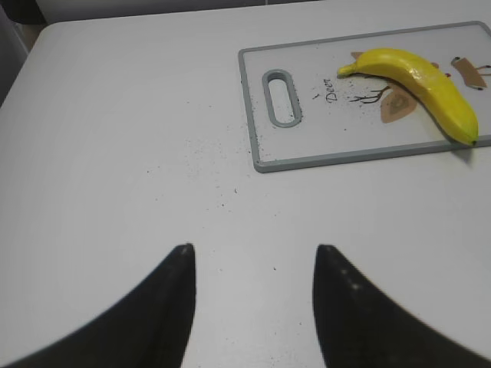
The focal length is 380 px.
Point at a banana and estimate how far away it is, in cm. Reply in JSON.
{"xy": [400, 65], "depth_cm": 46.7}
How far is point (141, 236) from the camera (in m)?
0.38
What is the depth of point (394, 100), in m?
0.47
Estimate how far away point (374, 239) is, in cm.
36.4
